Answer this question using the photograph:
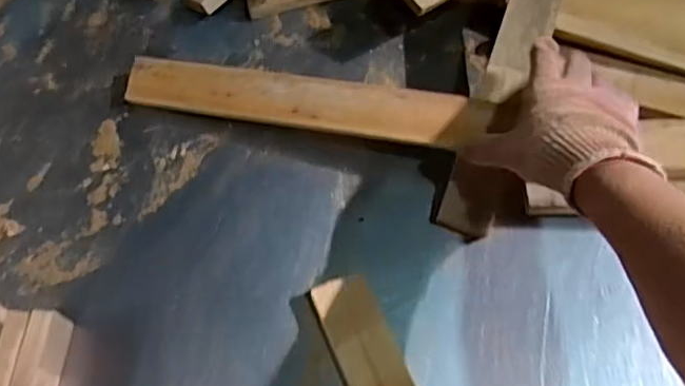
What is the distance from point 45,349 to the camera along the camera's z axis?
508mm

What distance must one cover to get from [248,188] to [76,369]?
0.746 ft

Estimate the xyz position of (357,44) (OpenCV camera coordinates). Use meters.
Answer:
(0.016, -0.174, 0.712)

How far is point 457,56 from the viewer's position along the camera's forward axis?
0.70 metres

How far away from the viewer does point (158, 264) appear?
1.921 feet

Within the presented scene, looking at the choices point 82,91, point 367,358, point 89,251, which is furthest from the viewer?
point 82,91

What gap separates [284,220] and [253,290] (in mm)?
75

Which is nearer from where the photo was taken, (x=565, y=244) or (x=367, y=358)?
(x=367, y=358)

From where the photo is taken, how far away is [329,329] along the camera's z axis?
0.55 meters

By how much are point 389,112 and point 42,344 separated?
36.9 cm

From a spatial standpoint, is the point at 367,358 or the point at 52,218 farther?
the point at 52,218

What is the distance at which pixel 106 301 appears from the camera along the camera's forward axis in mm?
574

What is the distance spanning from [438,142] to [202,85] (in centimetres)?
25.2

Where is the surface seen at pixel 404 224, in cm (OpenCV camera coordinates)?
(5.8, 2.9, 61.0)

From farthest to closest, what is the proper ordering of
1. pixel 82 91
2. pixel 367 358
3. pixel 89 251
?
1. pixel 82 91
2. pixel 89 251
3. pixel 367 358

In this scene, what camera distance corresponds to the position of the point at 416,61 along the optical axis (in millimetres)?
700

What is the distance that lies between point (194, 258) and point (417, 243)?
0.21m

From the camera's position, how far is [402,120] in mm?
595

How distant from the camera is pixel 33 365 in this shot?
497 millimetres

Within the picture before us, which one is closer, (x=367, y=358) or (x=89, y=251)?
(x=367, y=358)

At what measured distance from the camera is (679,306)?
0.36 m

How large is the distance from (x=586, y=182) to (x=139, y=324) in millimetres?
397

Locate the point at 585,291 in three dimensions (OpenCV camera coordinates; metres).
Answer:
(0.222, 0.089, 0.595)
